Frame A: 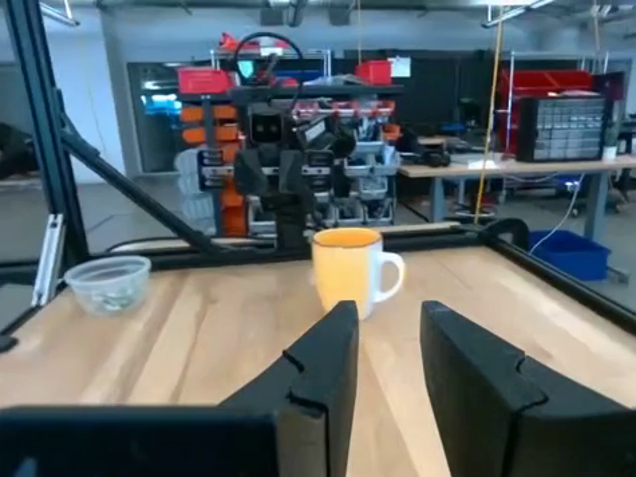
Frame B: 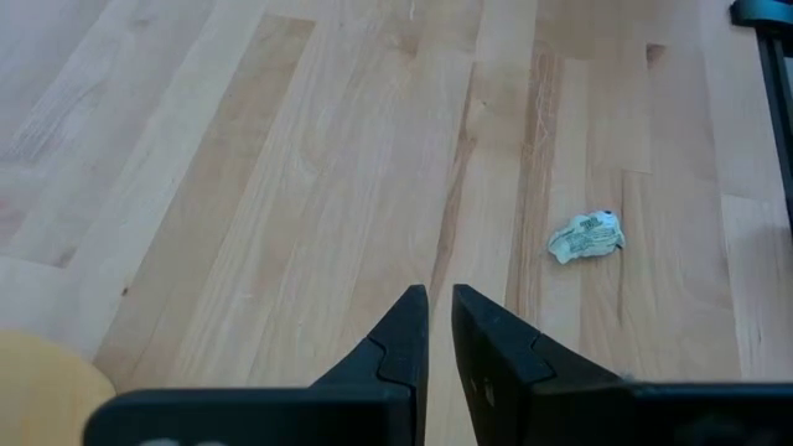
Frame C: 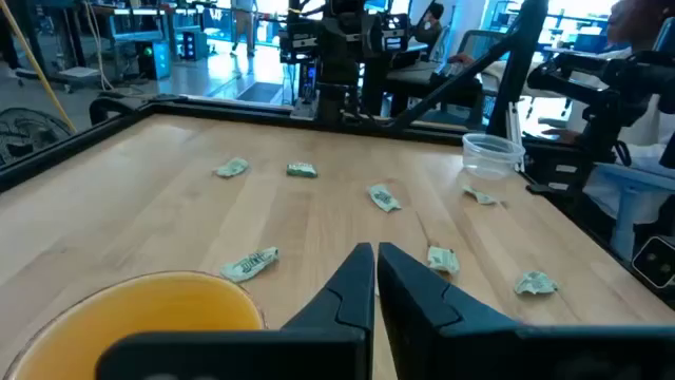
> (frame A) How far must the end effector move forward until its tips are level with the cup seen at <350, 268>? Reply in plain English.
Something like 364mm.
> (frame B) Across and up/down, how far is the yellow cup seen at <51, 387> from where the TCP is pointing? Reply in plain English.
163mm left and 70mm down, then it's aligned.
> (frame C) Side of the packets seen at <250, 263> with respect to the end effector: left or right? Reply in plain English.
Left!
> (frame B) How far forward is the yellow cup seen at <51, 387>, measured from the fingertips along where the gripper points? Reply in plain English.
Something like 43mm.
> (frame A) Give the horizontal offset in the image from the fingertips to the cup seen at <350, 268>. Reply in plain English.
Probably 6mm left.
